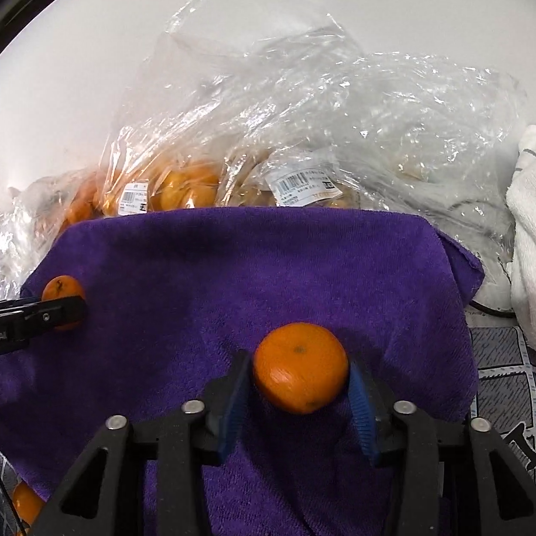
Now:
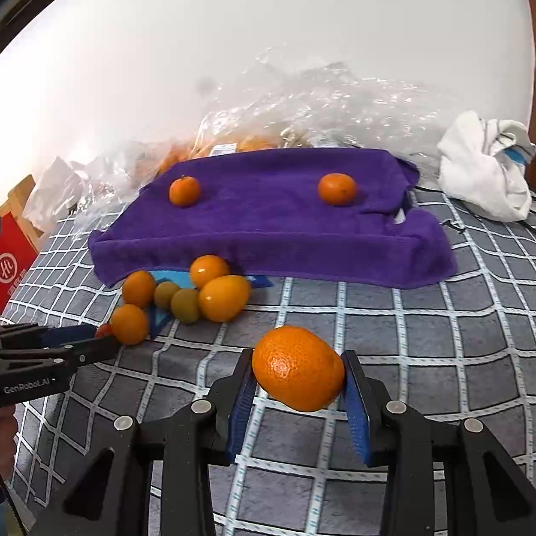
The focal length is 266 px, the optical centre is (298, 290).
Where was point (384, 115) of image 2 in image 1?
[412, 123]
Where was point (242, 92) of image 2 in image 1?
[166, 89]
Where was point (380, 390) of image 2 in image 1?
on the gripper
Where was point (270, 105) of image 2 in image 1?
[209, 106]
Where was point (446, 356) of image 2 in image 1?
out of view
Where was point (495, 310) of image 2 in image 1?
out of view
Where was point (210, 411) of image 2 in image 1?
on the gripper
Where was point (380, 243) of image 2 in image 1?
out of view
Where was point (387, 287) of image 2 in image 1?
out of view
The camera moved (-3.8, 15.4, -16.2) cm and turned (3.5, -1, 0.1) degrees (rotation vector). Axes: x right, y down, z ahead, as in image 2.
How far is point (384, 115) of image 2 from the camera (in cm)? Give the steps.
Same point in image 1: (412, 123)
Lens distortion: too large to triangulate
Depth by eye ≈ 35.4 cm
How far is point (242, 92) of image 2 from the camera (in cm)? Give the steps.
Same point in image 1: (166, 89)
Lens distortion: too large to triangulate
Depth by eye ≈ 37.5 cm
